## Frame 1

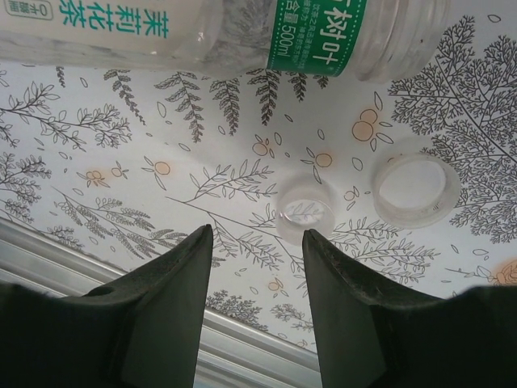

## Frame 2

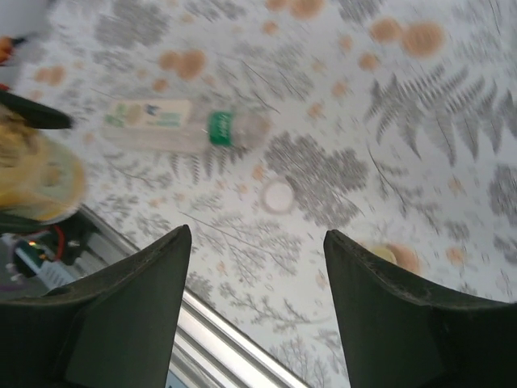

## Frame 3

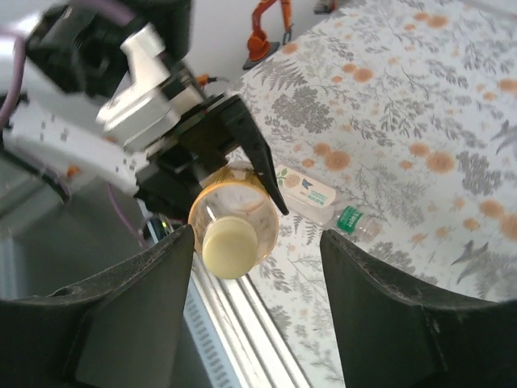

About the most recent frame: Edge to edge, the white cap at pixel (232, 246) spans 1.2 inches.
